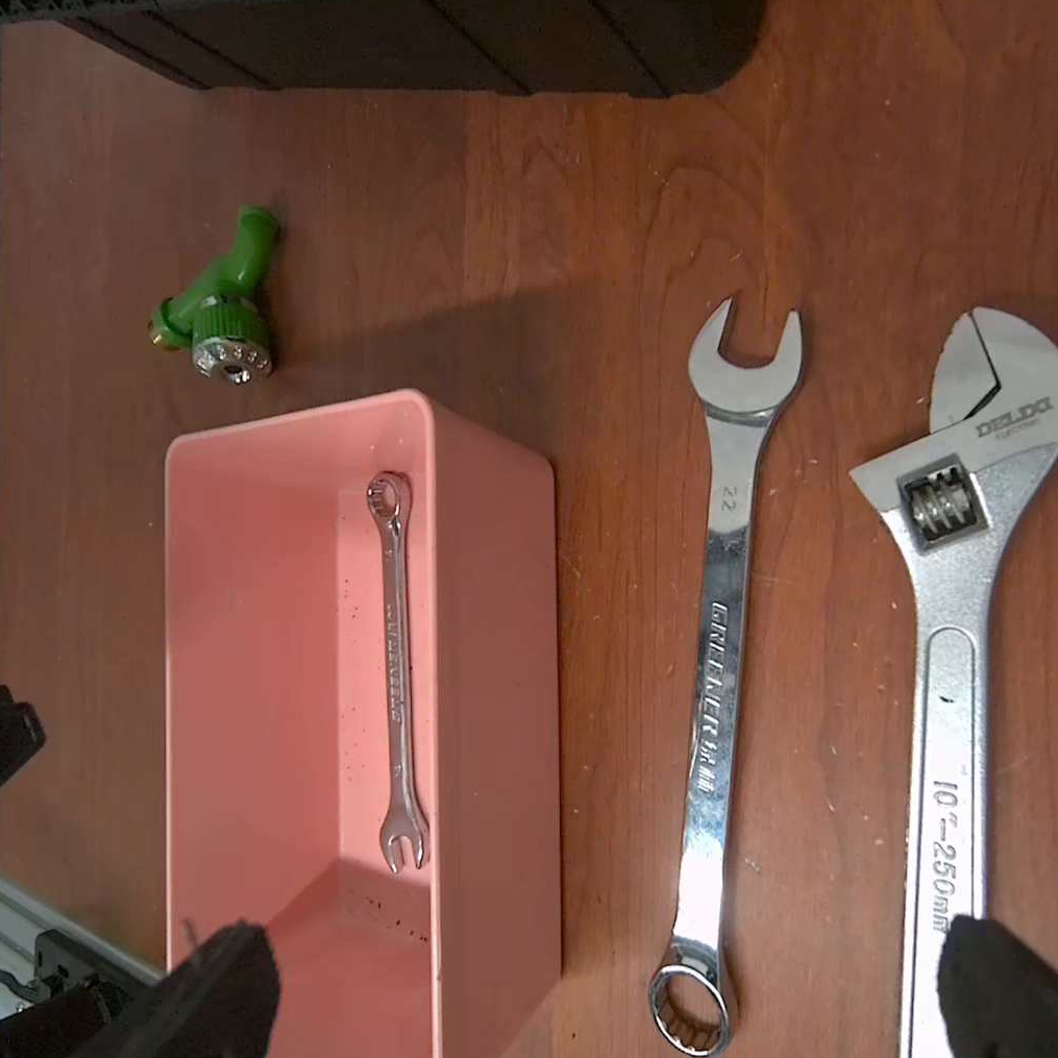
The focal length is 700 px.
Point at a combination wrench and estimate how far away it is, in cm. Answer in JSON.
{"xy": [721, 658], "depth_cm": 25.4}
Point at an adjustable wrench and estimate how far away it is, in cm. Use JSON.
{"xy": [952, 624], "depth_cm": 21.3}
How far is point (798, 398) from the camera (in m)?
0.25
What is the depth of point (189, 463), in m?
0.30
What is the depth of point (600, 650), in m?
0.29
